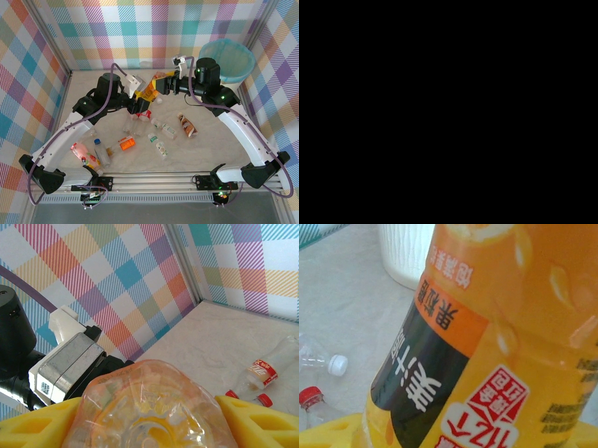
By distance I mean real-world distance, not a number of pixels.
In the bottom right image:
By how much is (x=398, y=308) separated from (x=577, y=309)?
19.64 inches

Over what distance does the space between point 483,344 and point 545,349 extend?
0.012m

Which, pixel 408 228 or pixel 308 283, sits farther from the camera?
pixel 308 283

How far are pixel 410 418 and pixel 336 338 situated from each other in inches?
17.74

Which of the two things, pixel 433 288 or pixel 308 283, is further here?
pixel 308 283

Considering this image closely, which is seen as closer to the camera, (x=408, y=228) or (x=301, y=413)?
(x=301, y=413)

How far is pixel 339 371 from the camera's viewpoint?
0.398 metres

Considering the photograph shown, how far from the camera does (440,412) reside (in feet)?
0.188

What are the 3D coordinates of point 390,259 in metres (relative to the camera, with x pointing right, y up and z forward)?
(-0.117, 0.155, 0.526)

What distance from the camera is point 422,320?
0.062 m

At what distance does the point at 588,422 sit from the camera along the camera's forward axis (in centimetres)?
46.6

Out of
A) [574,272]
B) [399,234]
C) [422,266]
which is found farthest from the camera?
[422,266]

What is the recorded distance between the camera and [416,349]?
2.41 inches

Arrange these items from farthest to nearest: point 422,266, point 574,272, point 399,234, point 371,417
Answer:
point 422,266 → point 399,234 → point 371,417 → point 574,272

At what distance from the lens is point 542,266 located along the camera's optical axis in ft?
0.162

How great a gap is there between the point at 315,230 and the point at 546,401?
697mm

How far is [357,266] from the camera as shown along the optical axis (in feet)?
1.881

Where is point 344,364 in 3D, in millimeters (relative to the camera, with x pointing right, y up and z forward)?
(-162, -45, 406)

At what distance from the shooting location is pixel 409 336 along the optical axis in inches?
2.55

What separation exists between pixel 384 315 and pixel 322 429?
17.77 inches

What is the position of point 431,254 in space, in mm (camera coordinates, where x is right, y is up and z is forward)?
(-4, 20, 64)

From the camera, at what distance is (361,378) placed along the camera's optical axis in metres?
0.437

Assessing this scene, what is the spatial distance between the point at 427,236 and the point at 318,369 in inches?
11.11
